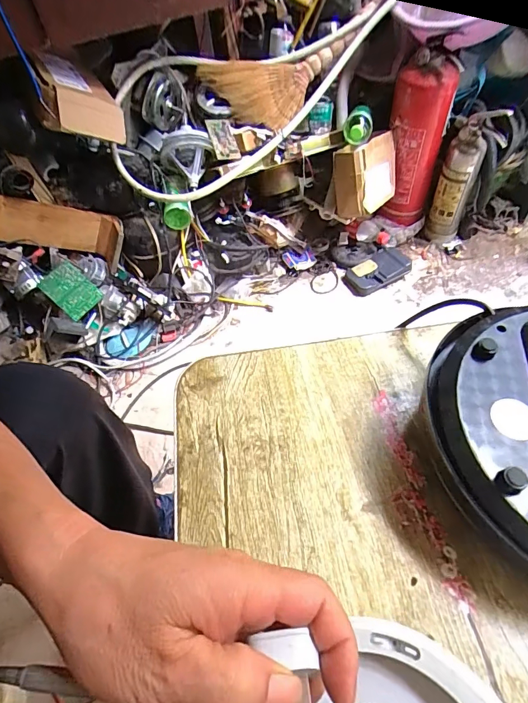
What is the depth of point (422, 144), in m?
1.006
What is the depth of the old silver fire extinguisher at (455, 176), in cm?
109.7
